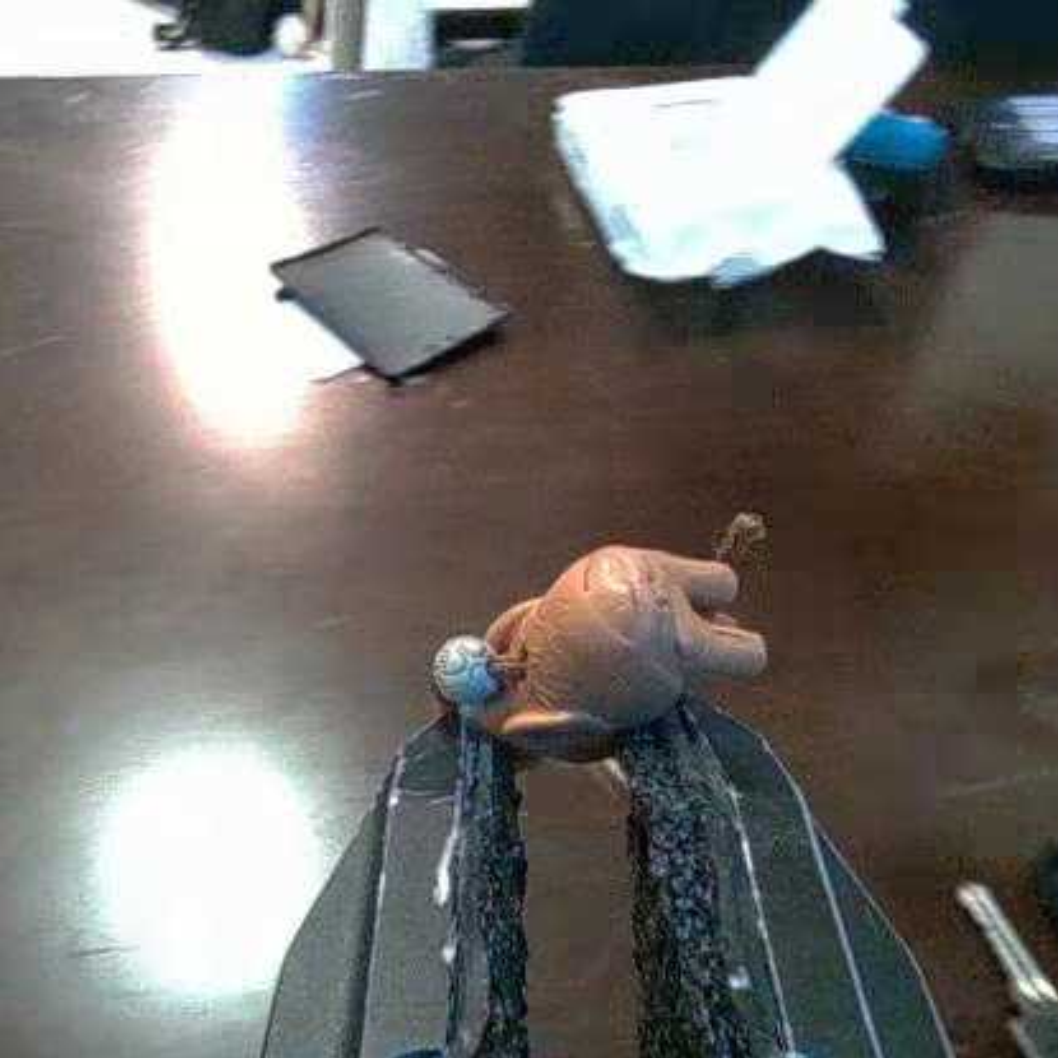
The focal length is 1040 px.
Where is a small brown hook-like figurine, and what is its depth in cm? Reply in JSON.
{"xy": [590, 661], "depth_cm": 8.8}
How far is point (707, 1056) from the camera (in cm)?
6.7
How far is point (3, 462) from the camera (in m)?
0.335
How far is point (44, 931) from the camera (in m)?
0.227
